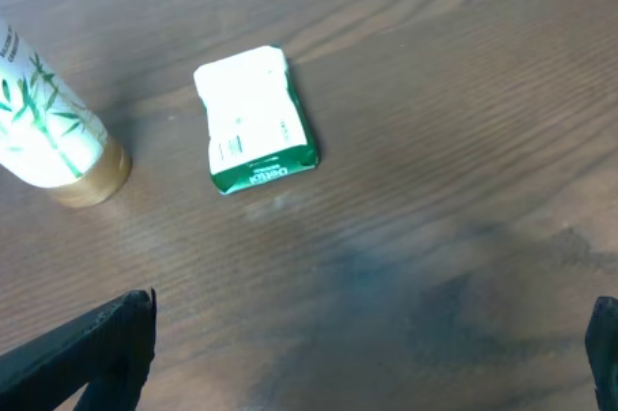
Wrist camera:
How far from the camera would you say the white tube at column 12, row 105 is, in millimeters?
It's 195 millimetres away.
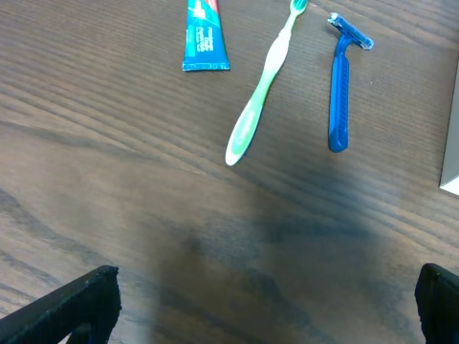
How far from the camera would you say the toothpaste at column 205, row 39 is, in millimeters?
It's 238 millimetres away.
